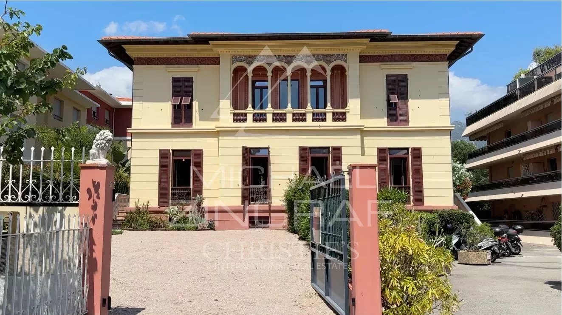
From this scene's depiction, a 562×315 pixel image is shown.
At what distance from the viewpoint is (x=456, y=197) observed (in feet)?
66.7

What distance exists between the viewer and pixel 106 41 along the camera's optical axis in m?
18.0

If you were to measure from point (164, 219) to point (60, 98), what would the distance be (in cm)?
1335

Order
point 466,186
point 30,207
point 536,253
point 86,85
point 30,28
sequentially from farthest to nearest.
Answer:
1. point 466,186
2. point 86,85
3. point 536,253
4. point 30,207
5. point 30,28

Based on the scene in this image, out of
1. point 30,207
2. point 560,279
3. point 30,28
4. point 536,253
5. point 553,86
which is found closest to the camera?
point 30,28

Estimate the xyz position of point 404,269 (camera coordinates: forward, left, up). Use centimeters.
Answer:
(588, -164, -149)

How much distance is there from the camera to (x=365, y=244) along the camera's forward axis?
18.3 ft

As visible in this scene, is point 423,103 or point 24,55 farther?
point 423,103

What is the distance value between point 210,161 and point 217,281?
413 inches

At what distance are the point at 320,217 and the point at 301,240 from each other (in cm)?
596

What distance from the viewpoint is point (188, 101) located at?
18.7m

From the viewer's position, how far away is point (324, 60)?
18.3 m

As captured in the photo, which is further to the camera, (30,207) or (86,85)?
(86,85)

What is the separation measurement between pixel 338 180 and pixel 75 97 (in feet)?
81.6

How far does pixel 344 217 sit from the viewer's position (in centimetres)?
574

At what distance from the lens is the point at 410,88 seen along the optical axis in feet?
61.7

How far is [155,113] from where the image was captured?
1878 centimetres

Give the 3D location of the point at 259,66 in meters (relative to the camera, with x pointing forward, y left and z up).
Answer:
(18.73, 0.90, 3.85)

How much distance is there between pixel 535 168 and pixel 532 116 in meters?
2.98

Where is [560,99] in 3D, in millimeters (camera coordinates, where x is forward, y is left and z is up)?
(21359, -13479, 2786)

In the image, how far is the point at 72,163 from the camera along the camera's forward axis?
6.98 meters

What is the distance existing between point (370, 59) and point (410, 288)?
48.1 feet

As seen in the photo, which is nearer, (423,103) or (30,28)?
(30,28)
